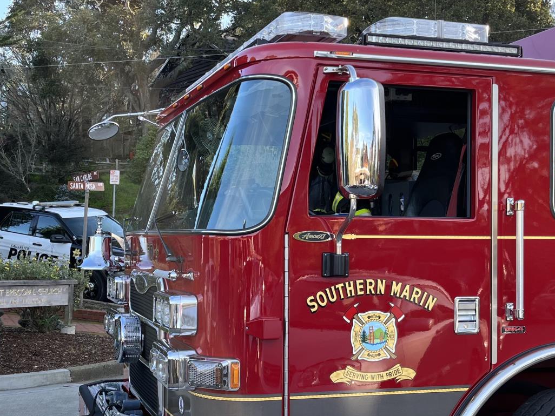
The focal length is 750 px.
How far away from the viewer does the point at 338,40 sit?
3386 millimetres

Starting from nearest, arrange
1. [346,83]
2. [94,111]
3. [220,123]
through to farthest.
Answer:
1. [346,83]
2. [220,123]
3. [94,111]

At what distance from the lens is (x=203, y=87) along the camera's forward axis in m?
3.77

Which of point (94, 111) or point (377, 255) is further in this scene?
point (94, 111)

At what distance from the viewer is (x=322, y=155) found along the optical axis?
3.20 m

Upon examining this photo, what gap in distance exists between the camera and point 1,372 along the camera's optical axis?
840cm

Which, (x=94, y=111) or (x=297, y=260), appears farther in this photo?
(x=94, y=111)

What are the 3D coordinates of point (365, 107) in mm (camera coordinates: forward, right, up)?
(2773, 324, 371)

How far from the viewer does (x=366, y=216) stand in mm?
3136

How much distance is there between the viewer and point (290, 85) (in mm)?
3129

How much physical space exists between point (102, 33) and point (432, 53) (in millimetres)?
34345

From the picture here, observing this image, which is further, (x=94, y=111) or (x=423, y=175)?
(x=94, y=111)

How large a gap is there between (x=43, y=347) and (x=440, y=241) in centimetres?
741

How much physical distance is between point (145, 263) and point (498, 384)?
1845 millimetres

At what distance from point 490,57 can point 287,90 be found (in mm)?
980

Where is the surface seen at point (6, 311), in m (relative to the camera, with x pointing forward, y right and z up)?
(11.37, -4.19, -1.60)

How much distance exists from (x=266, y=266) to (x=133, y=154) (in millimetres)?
30702

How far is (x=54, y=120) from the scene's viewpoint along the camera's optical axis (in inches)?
1233

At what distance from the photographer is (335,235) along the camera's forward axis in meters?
3.07

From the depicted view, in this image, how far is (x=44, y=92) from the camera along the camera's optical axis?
31.9 m

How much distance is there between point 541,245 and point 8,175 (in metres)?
29.5

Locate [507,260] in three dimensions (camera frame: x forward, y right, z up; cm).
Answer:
(336, 102, -24)

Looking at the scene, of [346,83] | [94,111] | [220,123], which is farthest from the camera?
[94,111]
